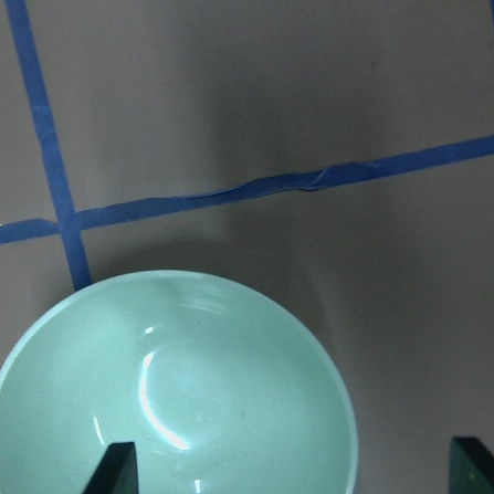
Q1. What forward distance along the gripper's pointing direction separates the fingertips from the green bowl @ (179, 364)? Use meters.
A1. Looks like 0.101 m.

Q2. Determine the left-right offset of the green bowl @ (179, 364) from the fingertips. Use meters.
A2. My estimate is 0.049 m to the left.

